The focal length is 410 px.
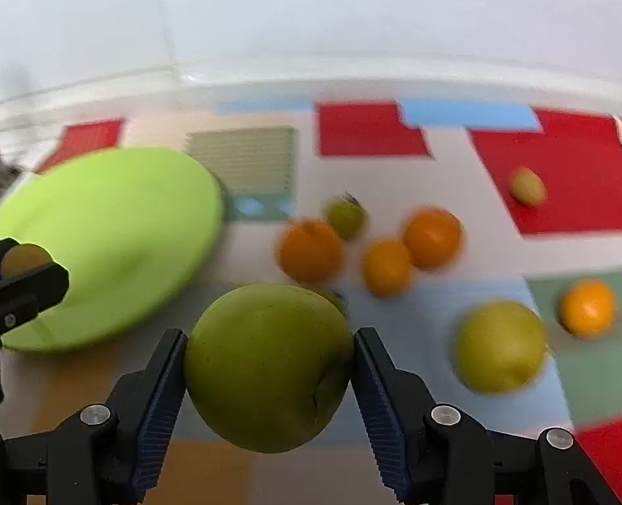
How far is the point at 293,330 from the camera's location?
0.10 m

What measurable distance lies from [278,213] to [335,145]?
10.6cm

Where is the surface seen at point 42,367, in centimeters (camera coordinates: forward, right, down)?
(20.5, -16.4, 7.5)

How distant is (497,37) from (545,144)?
126 millimetres

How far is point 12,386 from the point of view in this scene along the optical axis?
0.19 m

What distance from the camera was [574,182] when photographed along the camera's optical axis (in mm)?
324

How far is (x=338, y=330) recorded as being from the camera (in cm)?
10.8

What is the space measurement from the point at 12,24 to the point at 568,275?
0.61 metres

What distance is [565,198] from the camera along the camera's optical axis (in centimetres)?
30.8

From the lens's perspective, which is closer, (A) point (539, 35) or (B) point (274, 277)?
(B) point (274, 277)

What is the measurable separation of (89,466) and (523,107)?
48.0 cm

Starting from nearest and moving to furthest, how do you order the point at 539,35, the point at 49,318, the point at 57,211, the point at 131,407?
1. the point at 131,407
2. the point at 49,318
3. the point at 57,211
4. the point at 539,35

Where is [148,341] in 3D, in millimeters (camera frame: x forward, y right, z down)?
(223, -95, 54)

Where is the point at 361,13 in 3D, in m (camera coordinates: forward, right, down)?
(0.356, 0.056, -0.238)

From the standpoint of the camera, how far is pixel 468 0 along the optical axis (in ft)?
1.11

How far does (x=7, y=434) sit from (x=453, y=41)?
509 millimetres

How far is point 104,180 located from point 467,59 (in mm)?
393

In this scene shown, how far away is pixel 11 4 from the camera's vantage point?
306mm

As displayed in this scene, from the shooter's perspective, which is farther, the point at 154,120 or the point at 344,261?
the point at 154,120

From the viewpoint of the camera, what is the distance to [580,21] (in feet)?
1.10

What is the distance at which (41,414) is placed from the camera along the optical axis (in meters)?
0.18

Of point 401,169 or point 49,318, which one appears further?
point 401,169

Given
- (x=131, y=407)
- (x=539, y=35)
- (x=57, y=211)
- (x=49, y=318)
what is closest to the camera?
(x=131, y=407)
